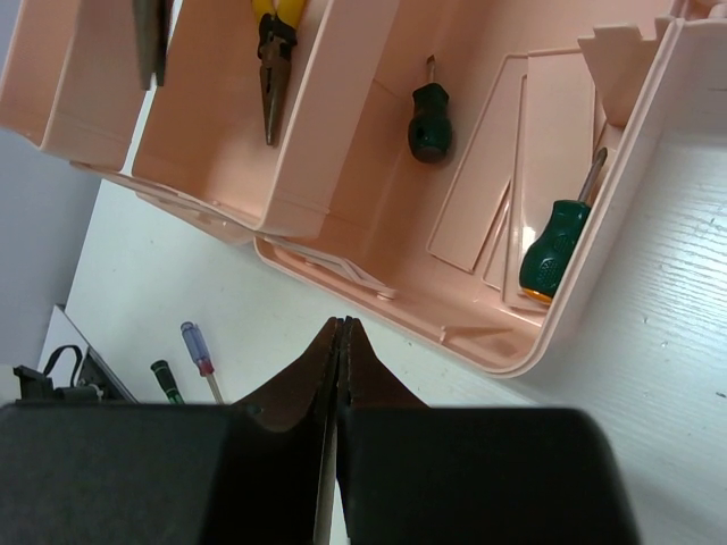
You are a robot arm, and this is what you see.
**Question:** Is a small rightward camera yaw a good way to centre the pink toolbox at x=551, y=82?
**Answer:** Yes.

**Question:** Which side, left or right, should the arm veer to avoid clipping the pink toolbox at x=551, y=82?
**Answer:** Left.

